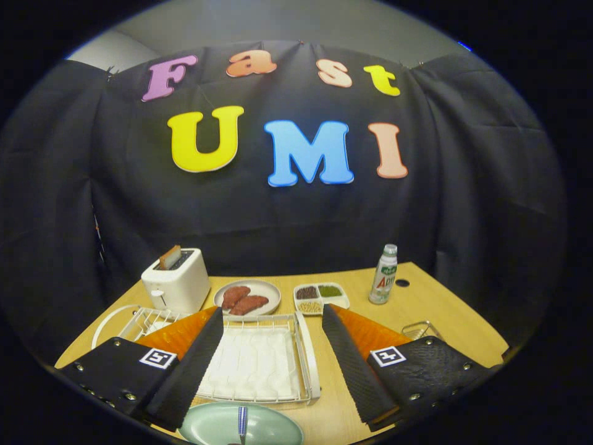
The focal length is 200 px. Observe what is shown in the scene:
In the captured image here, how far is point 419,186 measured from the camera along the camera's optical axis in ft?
2.883

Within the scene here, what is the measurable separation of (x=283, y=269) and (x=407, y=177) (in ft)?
2.535

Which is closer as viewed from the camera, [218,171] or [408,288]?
[408,288]

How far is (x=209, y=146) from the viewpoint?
0.708 metres

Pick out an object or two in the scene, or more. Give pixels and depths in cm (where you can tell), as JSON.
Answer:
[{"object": "table", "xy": [431, 308], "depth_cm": 43.5}, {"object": "plastic bottle", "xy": [383, 274], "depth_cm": 48.5}, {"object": "white toaster", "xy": [176, 282], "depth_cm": 39.4}, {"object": "small wire basket", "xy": [419, 329]}]

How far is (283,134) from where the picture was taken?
2.467 ft

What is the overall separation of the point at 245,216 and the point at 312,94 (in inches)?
27.48

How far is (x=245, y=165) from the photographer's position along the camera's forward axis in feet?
2.446

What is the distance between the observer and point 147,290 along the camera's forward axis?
375 mm

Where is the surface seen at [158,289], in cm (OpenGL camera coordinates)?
(-32.3, -18.1, -37.2)

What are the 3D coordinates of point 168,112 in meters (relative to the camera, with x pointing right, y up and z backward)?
(-0.549, 0.578, -0.639)

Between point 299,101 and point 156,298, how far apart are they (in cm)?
97.1

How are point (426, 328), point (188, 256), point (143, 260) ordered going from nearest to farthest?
1. point (426, 328)
2. point (188, 256)
3. point (143, 260)

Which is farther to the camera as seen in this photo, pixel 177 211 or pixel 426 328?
pixel 177 211

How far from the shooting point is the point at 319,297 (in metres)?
0.548

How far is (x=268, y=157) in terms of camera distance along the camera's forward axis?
2.482 feet

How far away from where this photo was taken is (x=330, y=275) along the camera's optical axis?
0.712 meters

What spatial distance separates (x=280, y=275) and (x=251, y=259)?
147mm
